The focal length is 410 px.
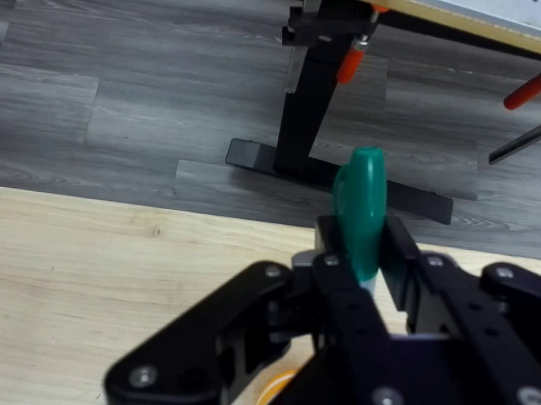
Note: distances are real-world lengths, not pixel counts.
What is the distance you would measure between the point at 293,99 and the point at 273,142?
549 millimetres

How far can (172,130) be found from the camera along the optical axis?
50.21 inches

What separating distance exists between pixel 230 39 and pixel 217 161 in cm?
42.3

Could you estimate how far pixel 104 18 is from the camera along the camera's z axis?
1.35 metres

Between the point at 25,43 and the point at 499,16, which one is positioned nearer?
the point at 499,16

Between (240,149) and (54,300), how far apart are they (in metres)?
0.95

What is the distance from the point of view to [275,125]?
4.267ft

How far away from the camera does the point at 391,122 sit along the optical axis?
133.8 centimetres

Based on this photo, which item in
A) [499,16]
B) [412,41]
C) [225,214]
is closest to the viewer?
[499,16]

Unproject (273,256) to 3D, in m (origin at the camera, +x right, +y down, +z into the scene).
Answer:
(0.003, 0.043, 0.331)

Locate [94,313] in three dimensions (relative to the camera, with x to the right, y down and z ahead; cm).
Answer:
(-13.1, 8.4, 31.5)

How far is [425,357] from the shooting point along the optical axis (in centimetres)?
8.9

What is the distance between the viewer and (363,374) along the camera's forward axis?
7.3cm

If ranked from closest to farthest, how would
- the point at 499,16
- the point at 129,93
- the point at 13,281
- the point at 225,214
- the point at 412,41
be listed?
1. the point at 13,281
2. the point at 499,16
3. the point at 225,214
4. the point at 129,93
5. the point at 412,41

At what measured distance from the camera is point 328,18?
0.44 metres

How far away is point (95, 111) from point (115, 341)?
3.666ft

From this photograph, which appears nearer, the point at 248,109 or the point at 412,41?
the point at 248,109

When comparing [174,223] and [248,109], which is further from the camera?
[248,109]

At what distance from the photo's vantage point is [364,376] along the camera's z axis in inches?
2.88

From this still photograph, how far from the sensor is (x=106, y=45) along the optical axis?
1331 mm

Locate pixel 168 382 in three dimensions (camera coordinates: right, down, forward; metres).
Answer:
(-0.020, 0.035, 0.081)

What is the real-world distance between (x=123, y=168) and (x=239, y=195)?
1.152 feet

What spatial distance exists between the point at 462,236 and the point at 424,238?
0.12 meters
